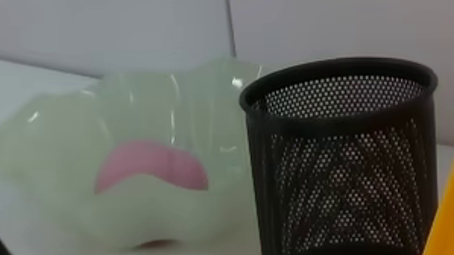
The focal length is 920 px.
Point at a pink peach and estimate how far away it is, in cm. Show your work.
Location: (148, 166)
Endpoints: (101, 166), (200, 163)
Apparent size = sqrt((200 - 101)^2 + (166 - 163)^2) = 99 px
Real size ≈ 5.5 cm
Depth = focal length * real size / apparent size = 920 * 5.5 / 99 = 51.1 cm
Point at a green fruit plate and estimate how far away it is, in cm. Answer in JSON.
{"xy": [52, 143], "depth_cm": 59.6}
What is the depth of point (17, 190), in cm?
62.4
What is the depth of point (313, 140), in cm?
36.5
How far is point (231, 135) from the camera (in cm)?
61.0
